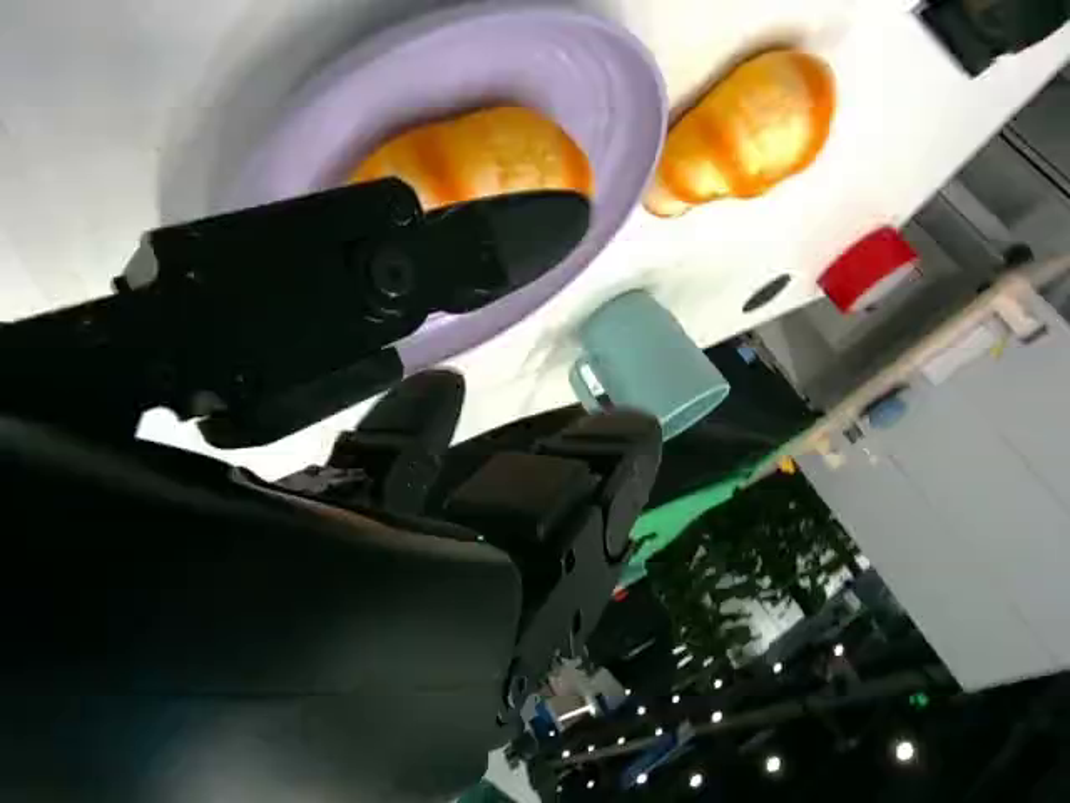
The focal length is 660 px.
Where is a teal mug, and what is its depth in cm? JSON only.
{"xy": [651, 372], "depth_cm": 45.2}
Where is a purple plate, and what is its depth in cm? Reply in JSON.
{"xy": [596, 82], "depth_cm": 25.5}
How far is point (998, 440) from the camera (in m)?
2.08
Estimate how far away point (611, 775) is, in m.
5.16
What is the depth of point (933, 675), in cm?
404.8
